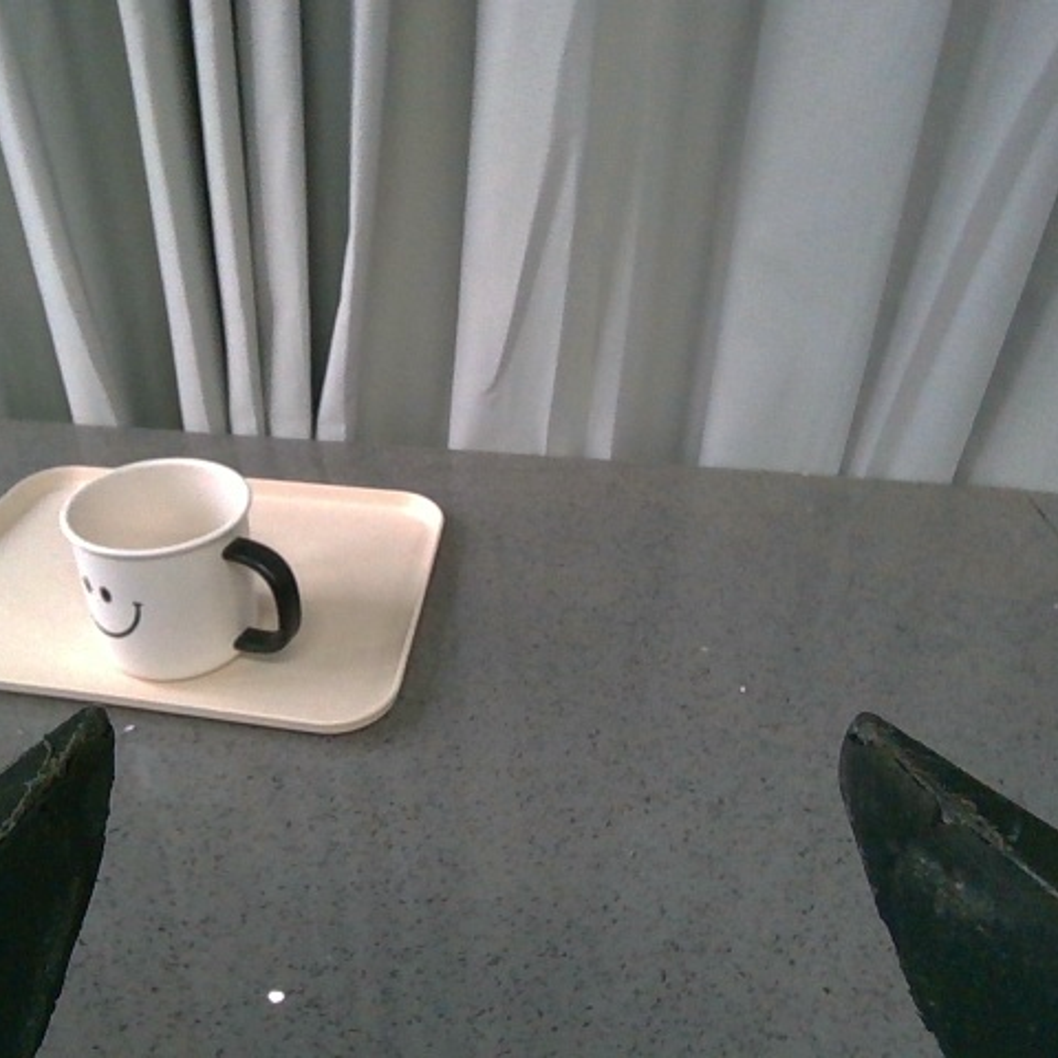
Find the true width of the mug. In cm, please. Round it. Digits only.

9

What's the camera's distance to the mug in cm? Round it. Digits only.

42

